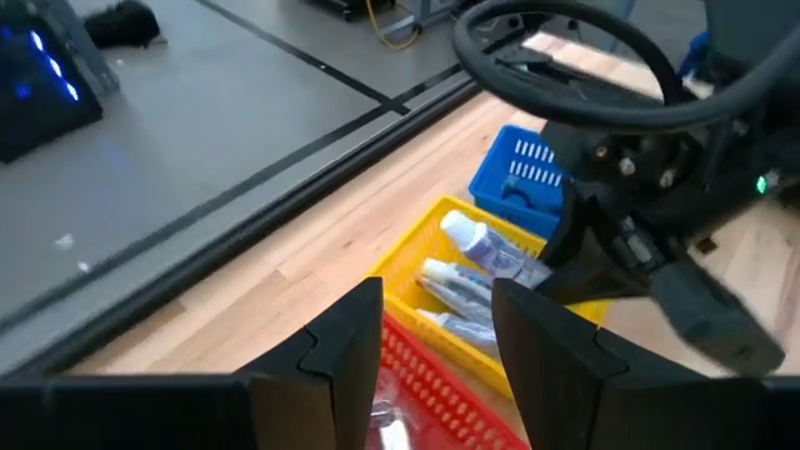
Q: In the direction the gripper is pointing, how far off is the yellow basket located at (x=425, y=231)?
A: Roughly 22.7 cm
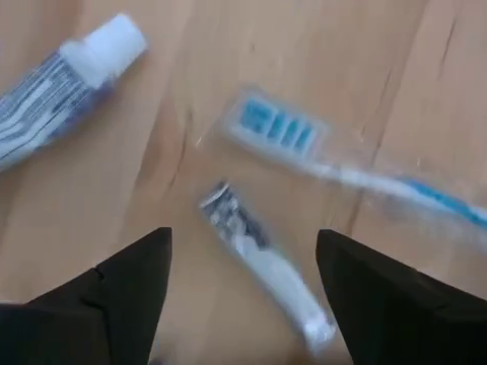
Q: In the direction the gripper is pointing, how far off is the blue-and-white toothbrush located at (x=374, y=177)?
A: Roughly 3.2 cm
